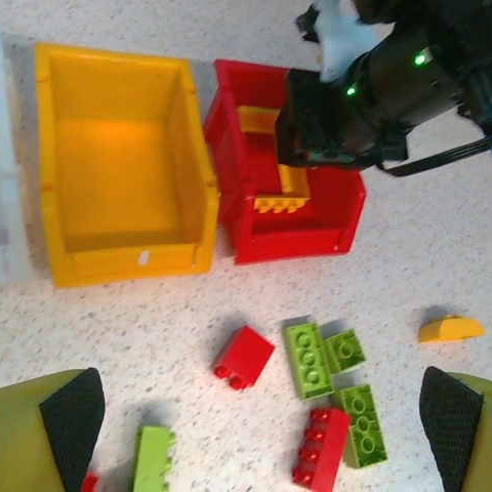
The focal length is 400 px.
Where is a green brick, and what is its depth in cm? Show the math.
Position in the image: (309, 359)
Edges: (300, 325), (317, 397)
Apparent span = √((317 - 300)² + (397 - 325)²) = 74 px
Physical span ≈ 6.4 cm
Depth = focal length × physical span / apparent span = 400 × 6.4 / 74 = 34.6 cm
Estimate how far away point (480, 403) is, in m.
0.071
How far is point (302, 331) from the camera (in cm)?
36.9
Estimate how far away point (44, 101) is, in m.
0.282
